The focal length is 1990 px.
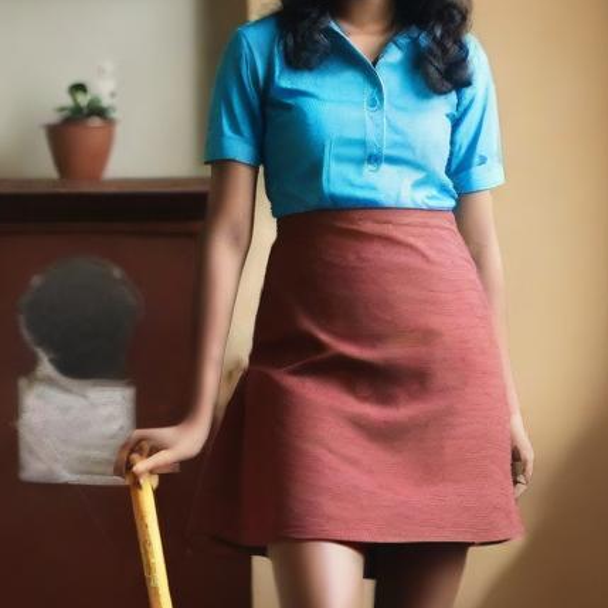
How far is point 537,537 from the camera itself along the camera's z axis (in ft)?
15.3

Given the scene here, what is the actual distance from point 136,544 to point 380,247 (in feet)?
6.09

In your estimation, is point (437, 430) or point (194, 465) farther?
point (194, 465)

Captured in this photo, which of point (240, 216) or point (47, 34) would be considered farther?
point (47, 34)

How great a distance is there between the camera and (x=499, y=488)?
2914 millimetres

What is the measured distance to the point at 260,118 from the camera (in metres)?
2.96

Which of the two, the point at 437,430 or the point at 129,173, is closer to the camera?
the point at 437,430

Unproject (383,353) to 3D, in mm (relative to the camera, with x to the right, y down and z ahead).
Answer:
(113, 71, 2845)

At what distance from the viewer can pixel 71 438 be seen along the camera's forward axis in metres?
4.57

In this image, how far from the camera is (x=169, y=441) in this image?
114 inches

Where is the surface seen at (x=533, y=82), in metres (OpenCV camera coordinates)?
(0.53, -0.51, 4.62)

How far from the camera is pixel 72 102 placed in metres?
4.61

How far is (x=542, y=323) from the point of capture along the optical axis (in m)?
4.64

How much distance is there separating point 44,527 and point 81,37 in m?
1.13

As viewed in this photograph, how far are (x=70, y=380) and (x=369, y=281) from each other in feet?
6.08

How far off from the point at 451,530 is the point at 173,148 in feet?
6.62

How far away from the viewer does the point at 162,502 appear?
15.0 ft

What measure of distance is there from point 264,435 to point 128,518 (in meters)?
1.78

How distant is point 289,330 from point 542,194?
186 cm

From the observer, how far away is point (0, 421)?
4.58 m

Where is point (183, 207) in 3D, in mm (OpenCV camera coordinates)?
(-269, -216, 4529)
